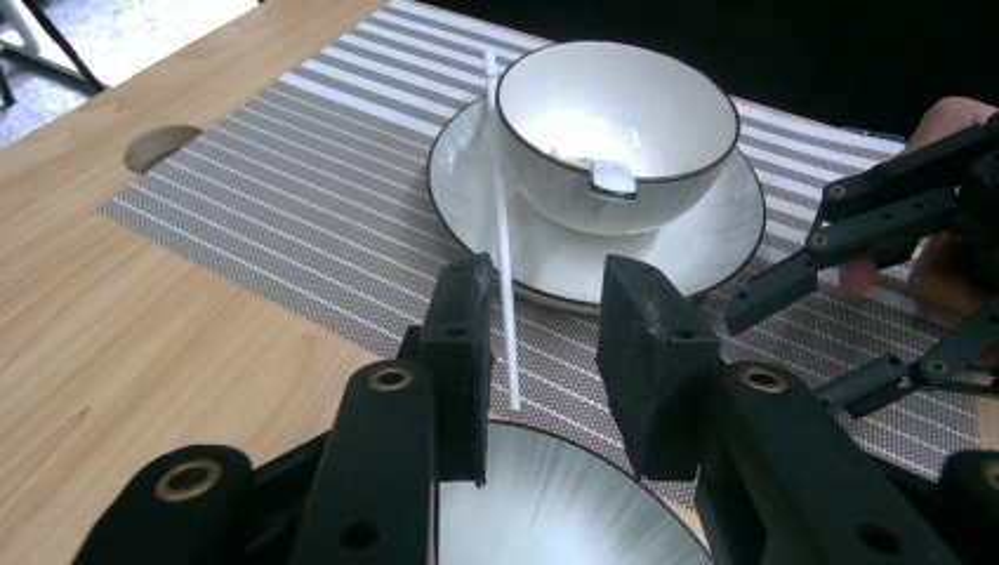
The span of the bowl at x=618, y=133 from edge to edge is 4.3 inches.
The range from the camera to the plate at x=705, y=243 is 10.8 inches.
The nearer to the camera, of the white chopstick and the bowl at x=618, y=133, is the white chopstick.
